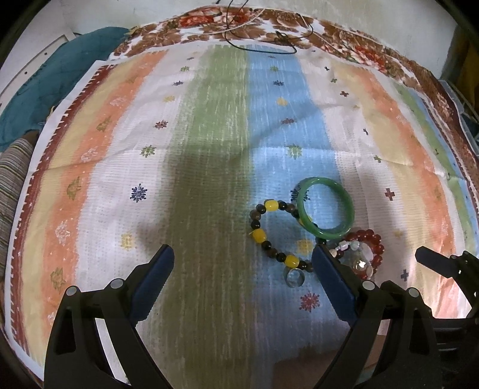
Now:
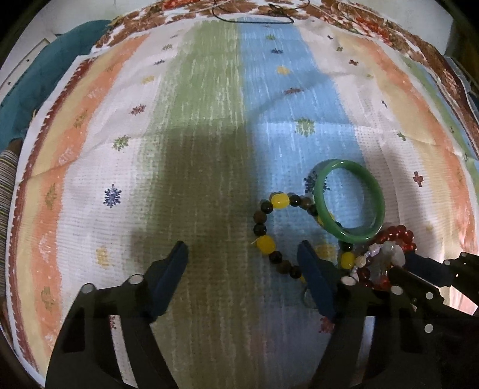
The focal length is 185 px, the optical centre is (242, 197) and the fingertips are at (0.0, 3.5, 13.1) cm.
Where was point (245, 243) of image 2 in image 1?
[244, 234]
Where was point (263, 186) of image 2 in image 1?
[259, 194]
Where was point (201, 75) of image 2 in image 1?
[215, 101]
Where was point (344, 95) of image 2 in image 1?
[330, 124]
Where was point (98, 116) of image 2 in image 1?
[123, 125]
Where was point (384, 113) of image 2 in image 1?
[364, 140]
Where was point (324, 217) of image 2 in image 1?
[304, 219]
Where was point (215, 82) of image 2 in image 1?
[227, 109]
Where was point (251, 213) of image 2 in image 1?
[249, 212]
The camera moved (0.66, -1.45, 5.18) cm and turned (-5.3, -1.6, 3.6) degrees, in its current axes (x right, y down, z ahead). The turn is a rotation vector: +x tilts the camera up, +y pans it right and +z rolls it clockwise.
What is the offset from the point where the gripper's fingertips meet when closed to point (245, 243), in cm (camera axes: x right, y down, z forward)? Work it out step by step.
In image 1: (244, 234)
Lens distortion: small
With the camera's turn undone = (244, 234) rotated by (5.3, 1.6, -3.6) degrees = (251, 216)
Disparity in y = 216 - 243 = -27 px
Pixels from centre = 216 - 197 = 19 px
Depth = (focal length * move down - pixels from centre * move ahead) / disparity = (185 * (-1.45) - 19 * 5.18) / (-27) = (-268.25 - 98.42) / (-27) = -366.67 / (-27) = 13.6 cm
Right of the camera = (x - centre x) * depth / focal length = (245 - 242) * 13.6 / 185 = 0.2 cm
Down from the camera = (y - centre y) * depth / focal length = (243 - 197) * 13.6 / 185 = 3.4 cm
Offset = (right, down, depth) - fingertips = (0.2, 3.4, 13.6) - (0.0, 3.5, 13.1) = (0.2, -0.1, 0.5) cm
Between the fingers? maybe
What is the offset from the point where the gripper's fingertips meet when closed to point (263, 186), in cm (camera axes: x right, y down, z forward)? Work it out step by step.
In image 1: (259, 194)
Lens distortion: too large to triangulate
Estimated depth: about 14.7 cm
Right of the camera = (x - centre x) * depth / focal length = (263 - 242) * 14.7 / 185 = 1.7 cm
Down from the camera = (y - centre y) * depth / focal length = (186 - 197) * 14.7 / 185 = -0.9 cm
Offset = (right, down, depth) - fingertips = (1.7, -0.9, 14.7) - (0.0, 3.5, 13.1) = (1.7, -4.4, 1.6) cm
Between the fingers? no
